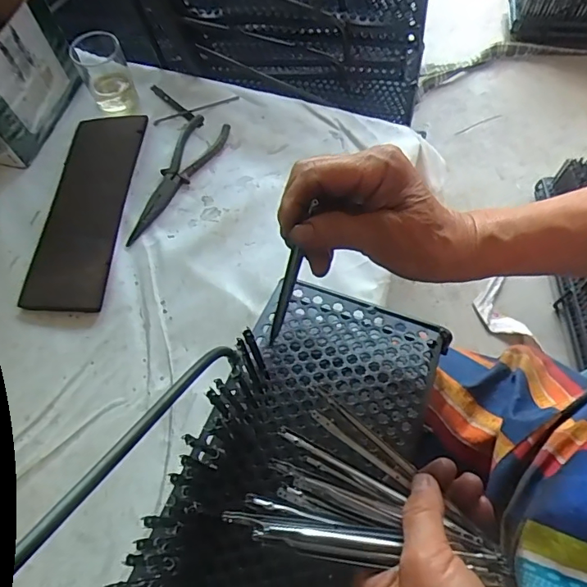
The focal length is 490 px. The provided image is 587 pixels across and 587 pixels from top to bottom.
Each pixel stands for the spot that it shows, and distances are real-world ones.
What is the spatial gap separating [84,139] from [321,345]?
0.412 metres

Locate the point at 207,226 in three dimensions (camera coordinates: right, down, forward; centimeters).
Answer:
(-9.4, -7.3, 53.4)

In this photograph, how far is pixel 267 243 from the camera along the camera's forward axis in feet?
1.703

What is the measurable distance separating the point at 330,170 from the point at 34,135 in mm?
477

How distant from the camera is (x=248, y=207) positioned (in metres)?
0.541

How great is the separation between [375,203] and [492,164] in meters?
1.145

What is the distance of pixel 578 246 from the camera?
0.301 meters

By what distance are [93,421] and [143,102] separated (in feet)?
1.332

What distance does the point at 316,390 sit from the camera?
0.358 meters

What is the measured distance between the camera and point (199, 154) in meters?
0.595

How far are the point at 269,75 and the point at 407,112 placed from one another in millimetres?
223

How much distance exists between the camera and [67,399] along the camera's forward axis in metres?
0.451

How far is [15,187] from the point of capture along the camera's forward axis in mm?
577

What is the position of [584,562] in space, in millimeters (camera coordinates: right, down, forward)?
(127, 118, 214)

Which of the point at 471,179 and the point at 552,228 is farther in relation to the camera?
the point at 471,179

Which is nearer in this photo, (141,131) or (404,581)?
(404,581)

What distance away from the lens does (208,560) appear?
306 mm

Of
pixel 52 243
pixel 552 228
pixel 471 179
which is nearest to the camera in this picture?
pixel 552 228

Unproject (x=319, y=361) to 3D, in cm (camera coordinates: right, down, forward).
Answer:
(2.0, 5.1, 37.2)

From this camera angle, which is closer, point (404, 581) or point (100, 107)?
point (404, 581)

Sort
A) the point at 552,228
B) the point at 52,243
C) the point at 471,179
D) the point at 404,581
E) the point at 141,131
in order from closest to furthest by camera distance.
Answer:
the point at 404,581
the point at 552,228
the point at 52,243
the point at 141,131
the point at 471,179

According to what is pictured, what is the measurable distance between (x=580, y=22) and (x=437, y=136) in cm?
56.9

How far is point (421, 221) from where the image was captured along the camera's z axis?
0.276 metres
